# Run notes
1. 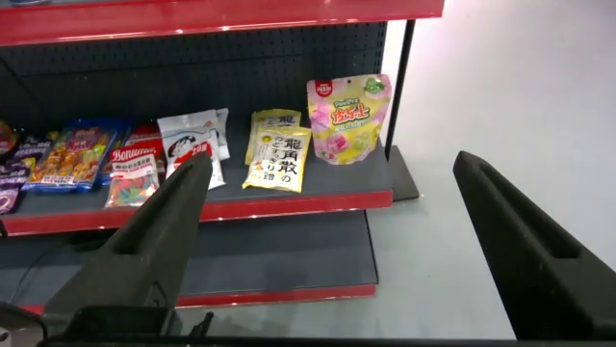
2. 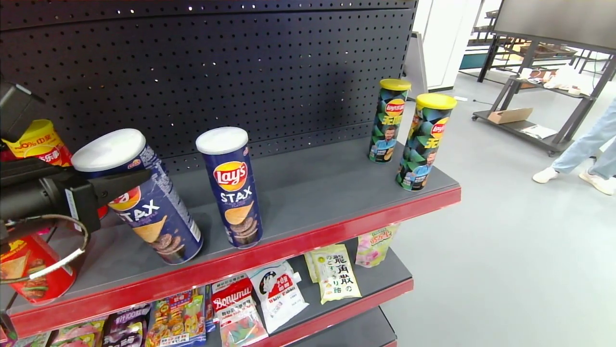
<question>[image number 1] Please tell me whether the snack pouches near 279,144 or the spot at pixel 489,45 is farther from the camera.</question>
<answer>the spot at pixel 489,45</answer>
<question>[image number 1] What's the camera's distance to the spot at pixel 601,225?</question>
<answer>49.1 in</answer>
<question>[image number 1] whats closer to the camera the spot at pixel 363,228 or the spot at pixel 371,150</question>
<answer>the spot at pixel 371,150</answer>
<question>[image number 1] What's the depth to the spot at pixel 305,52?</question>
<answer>30.4 in</answer>
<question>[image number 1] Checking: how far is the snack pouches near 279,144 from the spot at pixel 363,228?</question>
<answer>20.2 in</answer>
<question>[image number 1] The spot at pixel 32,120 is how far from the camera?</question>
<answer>33.8 in</answer>
